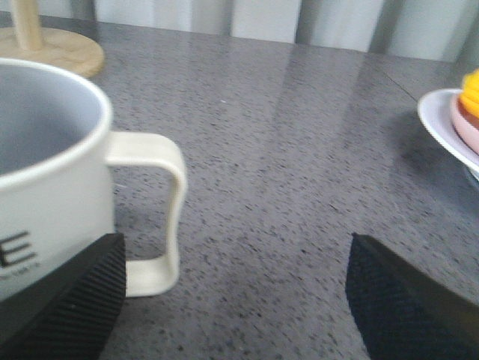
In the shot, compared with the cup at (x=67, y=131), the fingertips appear lower.
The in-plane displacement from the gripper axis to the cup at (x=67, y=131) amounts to 7.2 cm to the left and 3.3 cm up.
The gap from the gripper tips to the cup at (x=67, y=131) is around 9.4 cm.
